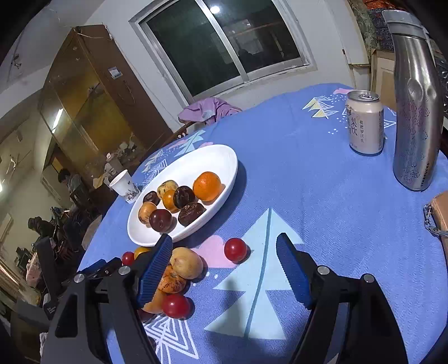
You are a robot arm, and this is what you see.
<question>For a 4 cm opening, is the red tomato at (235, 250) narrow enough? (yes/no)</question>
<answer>Yes.</answer>
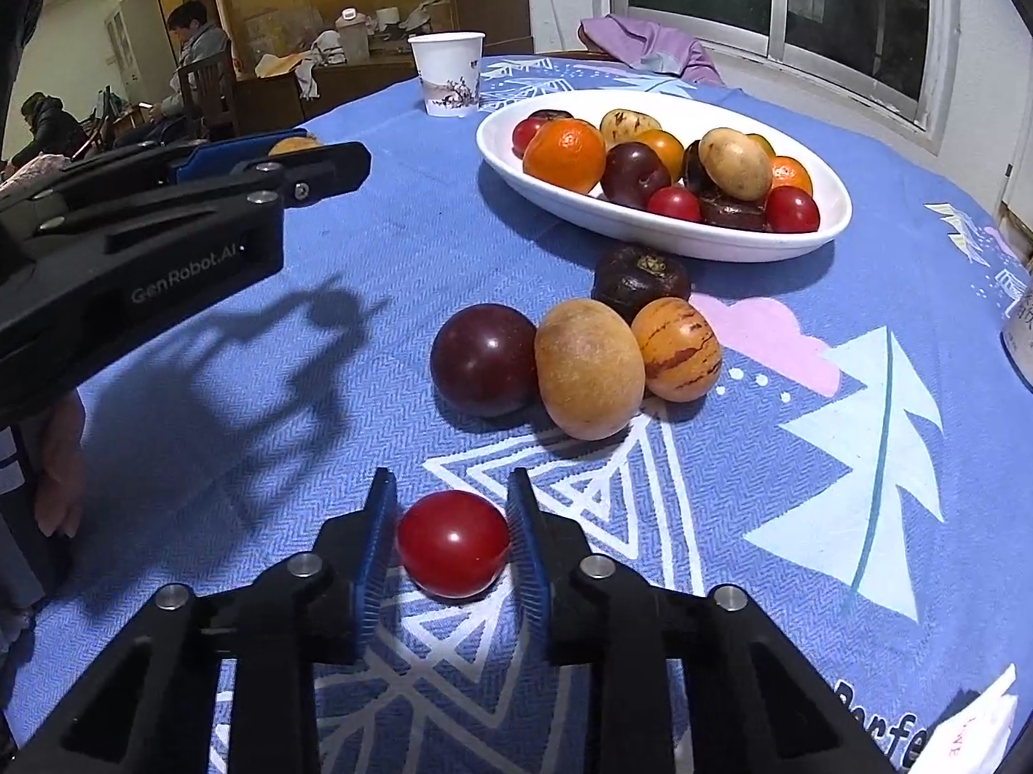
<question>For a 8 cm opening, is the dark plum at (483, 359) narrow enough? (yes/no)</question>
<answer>Yes.</answer>
